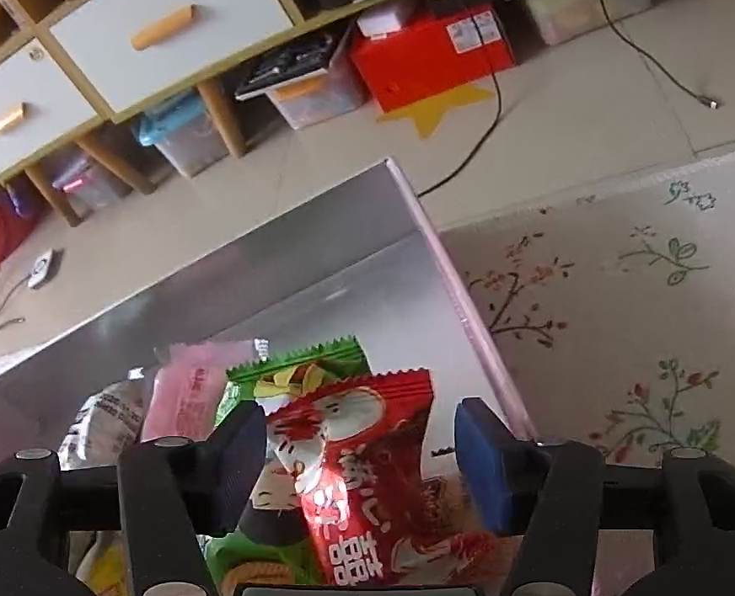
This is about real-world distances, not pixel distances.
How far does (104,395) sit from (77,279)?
96.6 cm

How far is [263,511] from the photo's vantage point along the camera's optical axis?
17.9cm

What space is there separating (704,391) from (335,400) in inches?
4.78

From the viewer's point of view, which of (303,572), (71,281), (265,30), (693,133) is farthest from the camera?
(71,281)

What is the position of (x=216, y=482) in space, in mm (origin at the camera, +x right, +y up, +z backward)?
(-23, -29, -93)

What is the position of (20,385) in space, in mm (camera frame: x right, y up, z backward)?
(-185, -49, -300)

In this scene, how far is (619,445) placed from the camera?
0.191 m

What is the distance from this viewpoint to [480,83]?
35.77 inches

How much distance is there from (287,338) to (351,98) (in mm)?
790

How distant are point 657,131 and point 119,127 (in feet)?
2.998

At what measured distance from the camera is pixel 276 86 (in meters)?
0.920

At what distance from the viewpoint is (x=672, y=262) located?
8.72 inches

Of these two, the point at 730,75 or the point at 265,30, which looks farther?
the point at 265,30

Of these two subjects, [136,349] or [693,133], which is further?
[693,133]

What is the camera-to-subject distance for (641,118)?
72.3cm

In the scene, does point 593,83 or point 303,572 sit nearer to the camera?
point 303,572

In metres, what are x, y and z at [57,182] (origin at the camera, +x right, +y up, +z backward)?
(-0.634, 0.231, -1.164)

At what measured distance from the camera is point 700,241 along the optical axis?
0.725 ft

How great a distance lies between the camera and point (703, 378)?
18.9cm

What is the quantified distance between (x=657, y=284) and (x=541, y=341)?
0.050m

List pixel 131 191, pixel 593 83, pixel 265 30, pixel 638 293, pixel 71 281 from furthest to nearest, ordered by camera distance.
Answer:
pixel 131 191
pixel 71 281
pixel 265 30
pixel 593 83
pixel 638 293

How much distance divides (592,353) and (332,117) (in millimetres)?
881

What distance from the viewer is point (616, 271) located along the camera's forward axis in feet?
0.758
